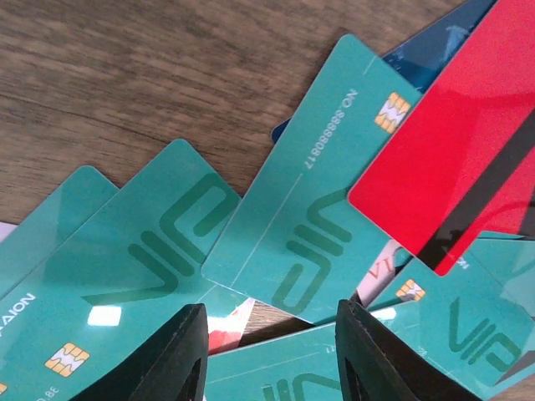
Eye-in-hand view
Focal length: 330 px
(1) Which direction, as seen by the camera, would carry the red card at x=452, y=177 away from the teal credit card at x=294, y=234 rather than toward it: right or left? Answer in JSON.
Solution: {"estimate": "right"}
(2) From the camera's view, to catch the red card at x=452, y=177 before it topples sideways into the teal credit card at x=294, y=234, put the support on its left or right side? Answer in JSON.
Solution: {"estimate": "left"}
